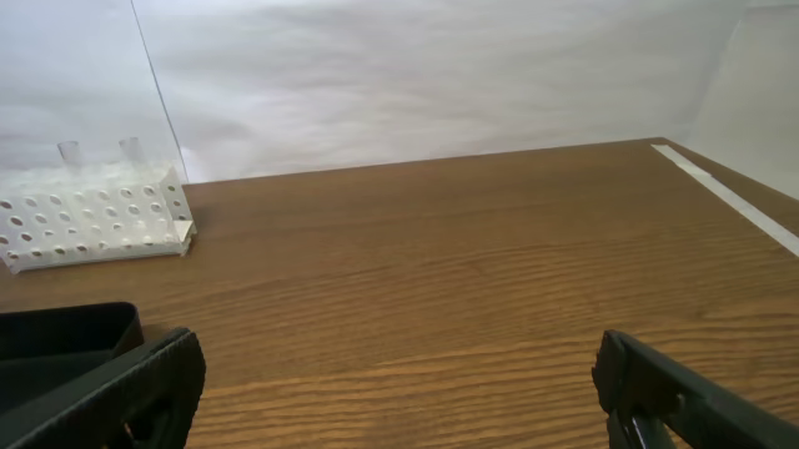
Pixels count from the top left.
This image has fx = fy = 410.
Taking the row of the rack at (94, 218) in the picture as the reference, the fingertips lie below it.
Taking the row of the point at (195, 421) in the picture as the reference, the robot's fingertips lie above it.
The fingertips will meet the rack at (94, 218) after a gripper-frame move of 12.5 inches to the left, 4.5 inches down and 11.5 inches forward.
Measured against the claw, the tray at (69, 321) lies left.
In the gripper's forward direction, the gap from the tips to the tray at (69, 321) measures 6.5 inches.
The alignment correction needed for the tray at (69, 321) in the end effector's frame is 10.1 inches to the left and 5.5 inches down.
